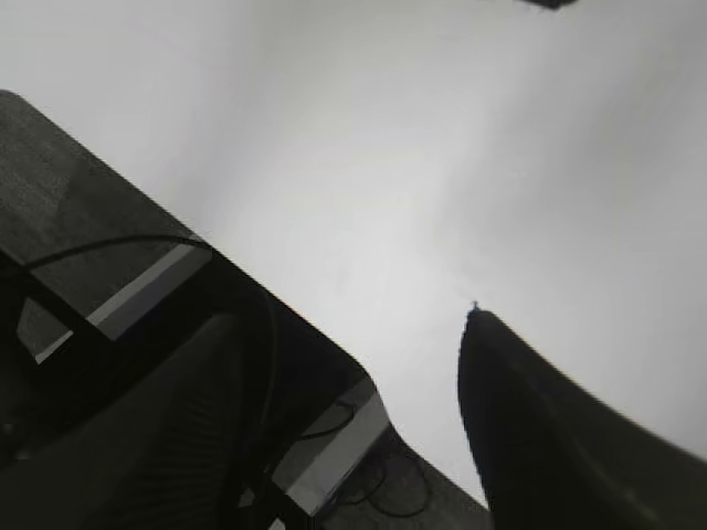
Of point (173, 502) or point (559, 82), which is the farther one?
point (559, 82)

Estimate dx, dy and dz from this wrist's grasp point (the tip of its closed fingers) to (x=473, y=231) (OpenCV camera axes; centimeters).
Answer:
(6.6, -3.3, 17.7)

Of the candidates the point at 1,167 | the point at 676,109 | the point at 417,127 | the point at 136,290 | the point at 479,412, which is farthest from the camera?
the point at 1,167

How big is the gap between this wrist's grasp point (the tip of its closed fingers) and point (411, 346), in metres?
0.206

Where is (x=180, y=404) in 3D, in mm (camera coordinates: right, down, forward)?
(-27, 24, 83)

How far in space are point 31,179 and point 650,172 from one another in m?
1.554

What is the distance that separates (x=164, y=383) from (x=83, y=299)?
154.5 cm

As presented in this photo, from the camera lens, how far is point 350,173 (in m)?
0.317

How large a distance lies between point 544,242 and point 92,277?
1.402 metres

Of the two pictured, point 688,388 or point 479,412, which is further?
point 688,388

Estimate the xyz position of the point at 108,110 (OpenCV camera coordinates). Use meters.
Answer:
(-0.166, -0.090, 0.367)

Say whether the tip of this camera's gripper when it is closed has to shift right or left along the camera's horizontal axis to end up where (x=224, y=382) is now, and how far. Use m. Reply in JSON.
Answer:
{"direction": "left", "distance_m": 0.024}

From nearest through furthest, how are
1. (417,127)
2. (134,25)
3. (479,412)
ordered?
(479,412)
(417,127)
(134,25)

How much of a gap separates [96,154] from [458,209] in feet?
0.825

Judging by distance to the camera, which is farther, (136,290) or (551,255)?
(136,290)

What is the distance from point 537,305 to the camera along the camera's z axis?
0.962 feet

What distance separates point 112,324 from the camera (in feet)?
2.309

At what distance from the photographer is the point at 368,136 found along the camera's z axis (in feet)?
1.016

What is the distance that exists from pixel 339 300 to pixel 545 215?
0.129 meters

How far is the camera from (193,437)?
3.53 inches

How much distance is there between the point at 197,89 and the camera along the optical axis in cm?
34.2

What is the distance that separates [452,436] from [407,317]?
0.076 metres

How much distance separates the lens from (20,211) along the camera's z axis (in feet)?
4.855

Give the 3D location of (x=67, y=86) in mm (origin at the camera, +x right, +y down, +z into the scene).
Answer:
(-197, -108, 374)

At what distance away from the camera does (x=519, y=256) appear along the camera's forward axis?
292 mm

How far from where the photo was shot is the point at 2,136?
1.455 meters

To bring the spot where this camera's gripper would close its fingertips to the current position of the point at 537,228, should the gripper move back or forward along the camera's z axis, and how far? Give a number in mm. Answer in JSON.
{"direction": "forward", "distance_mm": 166}
